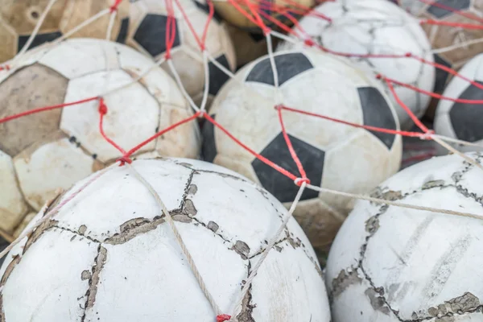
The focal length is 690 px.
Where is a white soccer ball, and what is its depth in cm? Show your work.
Position in the image: (306, 132)
Opposite edges: (222, 90), (391, 174)
Apparent size = √((391 - 222)² + (174 - 90)²) = 189 px
True size ≈ 20.5 cm
Depth = focal length · true size / apparent size = 690 · 20.5 / 189 = 74.8 cm
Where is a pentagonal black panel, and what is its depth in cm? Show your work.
Position in the image: (290, 165)
Opposite edges: (256, 173), (323, 162)
Apparent size = √((323 - 256)² + (173 - 162)²) = 68 px
True size ≈ 7.2 cm
Depth = focal length · true size / apparent size = 690 · 7.2 / 68 = 73.1 cm
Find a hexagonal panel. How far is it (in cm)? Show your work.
Position in the image: (118, 117)
Opposite edges: (65, 109), (158, 123)
Apparent size = √((158 - 65)² + (123 - 109)²) = 94 px
True size ≈ 9.9 cm
Depth = focal length · true size / apparent size = 690 · 9.9 / 94 = 72.7 cm
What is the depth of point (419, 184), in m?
0.639
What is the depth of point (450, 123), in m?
0.860
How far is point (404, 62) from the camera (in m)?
0.897
